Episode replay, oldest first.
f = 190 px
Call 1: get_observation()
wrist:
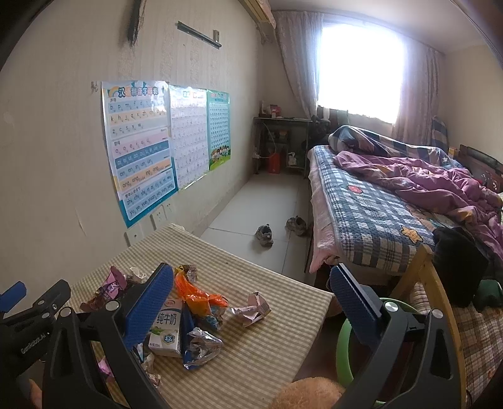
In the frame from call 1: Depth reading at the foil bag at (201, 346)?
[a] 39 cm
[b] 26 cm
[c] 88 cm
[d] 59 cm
b
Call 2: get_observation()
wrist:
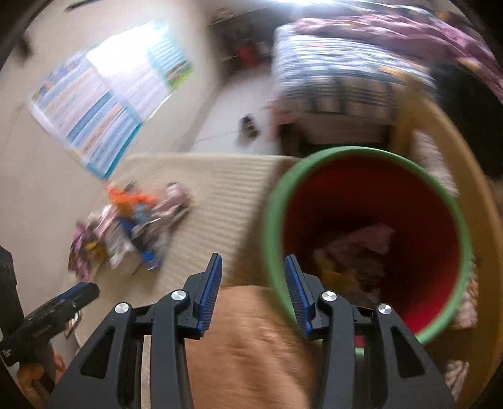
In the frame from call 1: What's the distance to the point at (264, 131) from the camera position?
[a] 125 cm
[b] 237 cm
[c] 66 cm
b
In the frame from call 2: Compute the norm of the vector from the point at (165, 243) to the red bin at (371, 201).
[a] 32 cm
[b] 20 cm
a
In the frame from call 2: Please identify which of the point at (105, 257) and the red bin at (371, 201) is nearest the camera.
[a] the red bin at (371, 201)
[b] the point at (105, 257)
a
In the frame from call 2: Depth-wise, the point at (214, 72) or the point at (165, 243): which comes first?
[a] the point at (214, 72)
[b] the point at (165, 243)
b
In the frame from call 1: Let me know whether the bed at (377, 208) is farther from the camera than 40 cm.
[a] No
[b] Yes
b
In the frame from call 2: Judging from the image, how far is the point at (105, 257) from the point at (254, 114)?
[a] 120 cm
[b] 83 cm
a
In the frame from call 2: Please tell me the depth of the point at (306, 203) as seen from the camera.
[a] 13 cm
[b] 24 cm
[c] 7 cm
b
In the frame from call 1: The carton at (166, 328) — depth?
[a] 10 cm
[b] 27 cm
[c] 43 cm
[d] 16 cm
b
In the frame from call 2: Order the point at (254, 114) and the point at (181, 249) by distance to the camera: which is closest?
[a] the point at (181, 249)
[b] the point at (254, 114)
a
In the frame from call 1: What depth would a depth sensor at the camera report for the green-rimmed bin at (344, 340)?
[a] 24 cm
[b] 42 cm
a
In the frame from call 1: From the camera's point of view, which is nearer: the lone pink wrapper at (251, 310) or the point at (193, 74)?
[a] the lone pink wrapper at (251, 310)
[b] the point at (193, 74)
a
